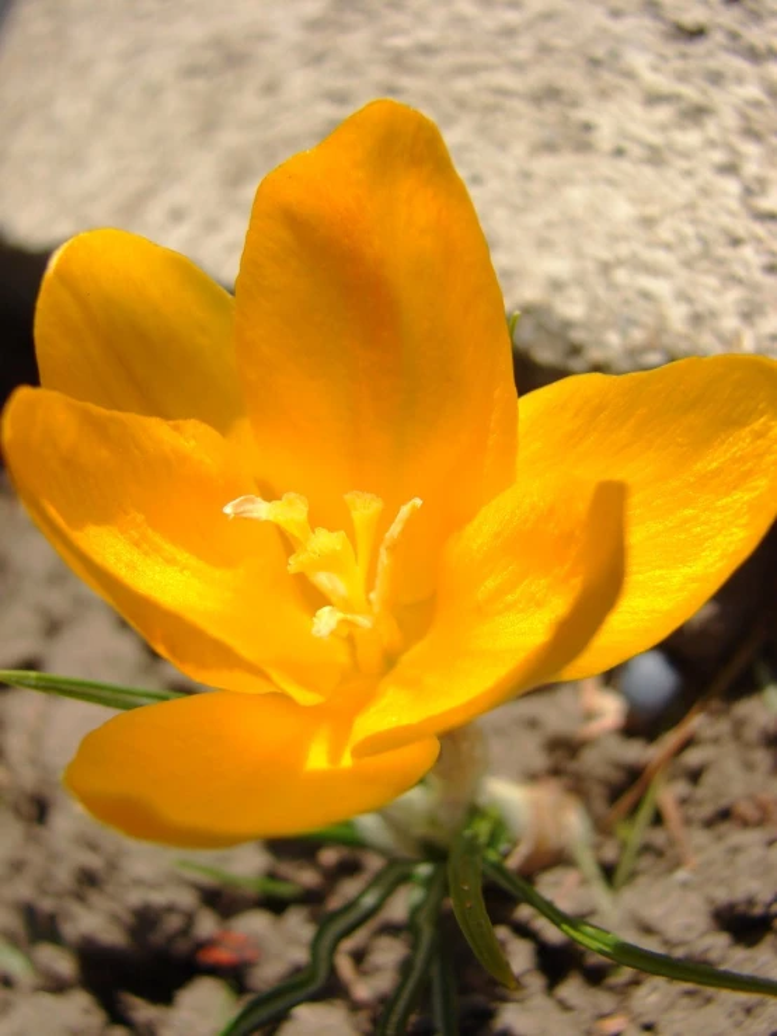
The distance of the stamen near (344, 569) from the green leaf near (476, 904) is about 2.3cm.
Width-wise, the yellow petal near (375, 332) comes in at 1.7cm.
